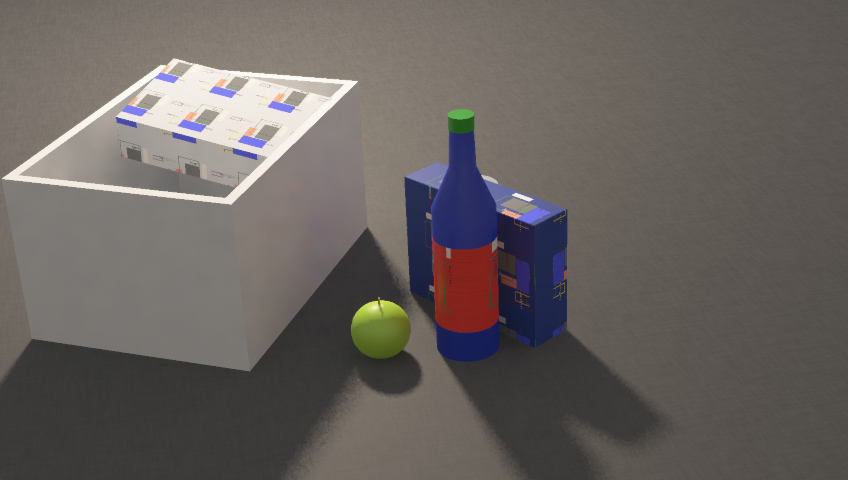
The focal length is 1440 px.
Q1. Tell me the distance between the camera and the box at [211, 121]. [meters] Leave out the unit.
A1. 1.84

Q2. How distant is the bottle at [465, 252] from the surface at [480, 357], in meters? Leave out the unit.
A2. 0.14

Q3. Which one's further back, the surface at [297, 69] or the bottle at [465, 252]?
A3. surface at [297, 69]

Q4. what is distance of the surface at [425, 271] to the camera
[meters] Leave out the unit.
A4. 1.83

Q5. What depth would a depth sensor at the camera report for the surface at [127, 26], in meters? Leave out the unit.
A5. 2.92

